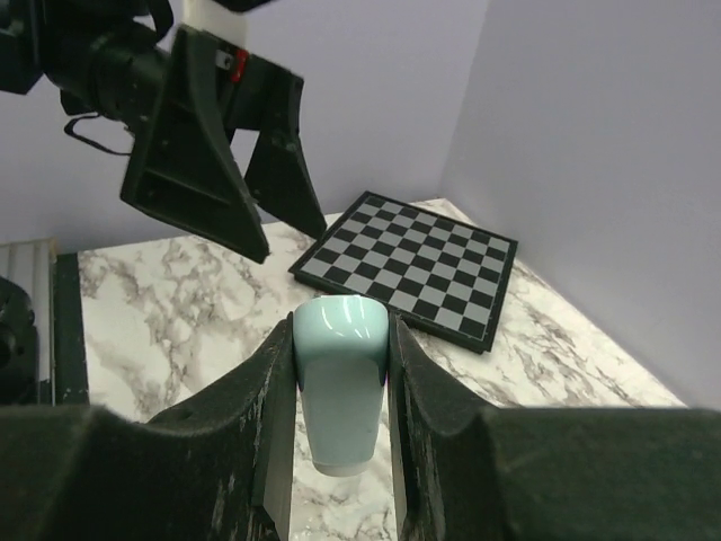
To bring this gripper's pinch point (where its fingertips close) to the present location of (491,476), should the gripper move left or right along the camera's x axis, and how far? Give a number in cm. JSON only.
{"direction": "right", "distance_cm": 1.7}

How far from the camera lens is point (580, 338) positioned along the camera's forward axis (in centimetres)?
68.4

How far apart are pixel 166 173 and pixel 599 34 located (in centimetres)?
65.4

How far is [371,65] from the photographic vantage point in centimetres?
74.9

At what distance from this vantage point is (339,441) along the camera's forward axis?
6.02 inches

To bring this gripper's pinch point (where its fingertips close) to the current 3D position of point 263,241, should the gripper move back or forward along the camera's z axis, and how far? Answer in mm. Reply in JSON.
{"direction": "forward", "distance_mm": 95}

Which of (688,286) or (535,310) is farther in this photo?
(535,310)

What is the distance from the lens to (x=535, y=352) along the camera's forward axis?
2.118 ft

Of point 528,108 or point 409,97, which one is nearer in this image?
point 528,108

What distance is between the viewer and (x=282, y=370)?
0.327 feet

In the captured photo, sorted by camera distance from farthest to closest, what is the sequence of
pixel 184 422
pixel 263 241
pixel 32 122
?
pixel 32 122, pixel 263 241, pixel 184 422

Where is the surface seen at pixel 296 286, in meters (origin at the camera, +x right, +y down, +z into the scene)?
(-0.102, 0.021, 0.678)

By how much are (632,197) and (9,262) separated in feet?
2.954

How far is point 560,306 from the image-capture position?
0.741 m

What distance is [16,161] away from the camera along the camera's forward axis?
592 millimetres

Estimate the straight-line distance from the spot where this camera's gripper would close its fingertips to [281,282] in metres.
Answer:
0.544

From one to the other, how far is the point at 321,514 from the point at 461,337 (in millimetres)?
297

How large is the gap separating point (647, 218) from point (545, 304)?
201 millimetres

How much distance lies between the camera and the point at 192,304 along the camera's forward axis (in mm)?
616

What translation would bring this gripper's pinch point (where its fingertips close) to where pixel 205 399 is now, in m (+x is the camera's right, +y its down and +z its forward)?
(-0.024, 0.005, -0.065)

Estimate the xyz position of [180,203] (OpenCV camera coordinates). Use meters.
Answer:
(-0.103, -0.039, 0.249)

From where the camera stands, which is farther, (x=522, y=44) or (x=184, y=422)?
(x=522, y=44)

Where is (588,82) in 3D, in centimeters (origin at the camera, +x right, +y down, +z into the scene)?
(33.6, -28.4, 65.4)

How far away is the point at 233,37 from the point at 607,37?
57.7cm

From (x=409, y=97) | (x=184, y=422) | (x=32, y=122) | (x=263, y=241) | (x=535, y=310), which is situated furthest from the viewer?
(x=409, y=97)

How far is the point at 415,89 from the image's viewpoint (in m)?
0.821

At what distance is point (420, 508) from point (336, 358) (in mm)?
63
